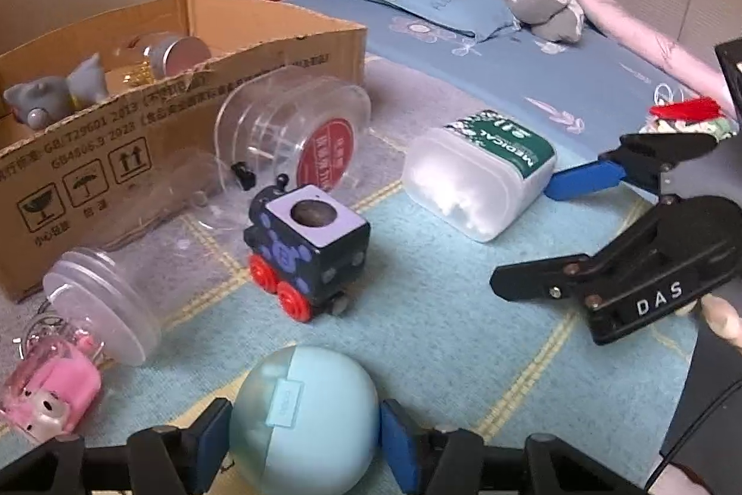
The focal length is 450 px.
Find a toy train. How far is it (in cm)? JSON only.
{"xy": [305, 248], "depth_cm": 15.3}
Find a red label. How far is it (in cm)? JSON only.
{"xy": [329, 157], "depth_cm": 20.6}
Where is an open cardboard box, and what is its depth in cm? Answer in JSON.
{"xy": [157, 141], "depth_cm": 19.2}
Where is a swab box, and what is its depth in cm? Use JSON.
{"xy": [479, 178], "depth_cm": 20.1}
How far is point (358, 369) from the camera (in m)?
0.146
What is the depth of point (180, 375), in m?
0.172
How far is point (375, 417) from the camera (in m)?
0.137
